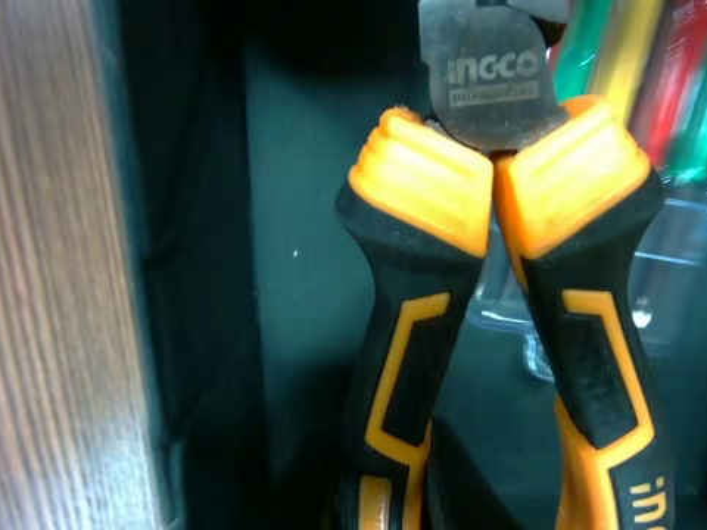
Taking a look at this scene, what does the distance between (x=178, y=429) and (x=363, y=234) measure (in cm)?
6.2

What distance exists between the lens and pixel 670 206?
0.15 m

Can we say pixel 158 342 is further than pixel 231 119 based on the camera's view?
No

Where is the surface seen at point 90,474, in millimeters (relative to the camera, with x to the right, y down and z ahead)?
(-105, 84, 197)

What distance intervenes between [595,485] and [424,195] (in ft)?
0.16

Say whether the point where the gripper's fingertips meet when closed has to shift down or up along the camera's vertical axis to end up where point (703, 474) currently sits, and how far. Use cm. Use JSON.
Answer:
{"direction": "down", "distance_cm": 4.3}

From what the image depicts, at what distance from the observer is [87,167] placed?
0.536 ft

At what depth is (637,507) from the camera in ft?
0.21

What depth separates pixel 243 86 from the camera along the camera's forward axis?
150mm

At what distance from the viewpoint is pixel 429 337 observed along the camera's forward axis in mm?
67

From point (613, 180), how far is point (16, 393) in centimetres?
21.5

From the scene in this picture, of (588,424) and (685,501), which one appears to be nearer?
(588,424)

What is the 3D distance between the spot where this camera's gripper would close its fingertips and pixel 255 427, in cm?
8.1

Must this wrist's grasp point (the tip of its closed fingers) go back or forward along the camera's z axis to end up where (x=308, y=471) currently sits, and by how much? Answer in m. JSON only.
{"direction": "back", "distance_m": 0.026}

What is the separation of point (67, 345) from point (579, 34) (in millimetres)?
203

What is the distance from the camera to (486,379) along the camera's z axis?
17.1cm

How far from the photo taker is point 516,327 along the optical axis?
164mm

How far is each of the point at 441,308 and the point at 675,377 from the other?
15.1 cm

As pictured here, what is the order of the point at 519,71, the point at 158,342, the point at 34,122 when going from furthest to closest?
the point at 34,122 → the point at 158,342 → the point at 519,71

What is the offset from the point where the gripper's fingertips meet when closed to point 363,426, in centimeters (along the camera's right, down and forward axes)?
(-0.4, -1.1, -2.6)

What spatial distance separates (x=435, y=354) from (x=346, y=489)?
0.080 feet

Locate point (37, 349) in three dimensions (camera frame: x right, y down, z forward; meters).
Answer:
(-0.117, 0.031, 0.183)

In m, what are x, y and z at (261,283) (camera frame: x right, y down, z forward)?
(-0.031, 0.006, 0.167)

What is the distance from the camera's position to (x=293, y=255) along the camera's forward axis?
0.16m

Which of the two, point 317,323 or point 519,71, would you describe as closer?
point 519,71

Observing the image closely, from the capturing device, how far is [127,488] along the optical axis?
0.20 metres

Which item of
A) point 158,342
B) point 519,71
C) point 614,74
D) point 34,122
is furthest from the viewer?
point 34,122
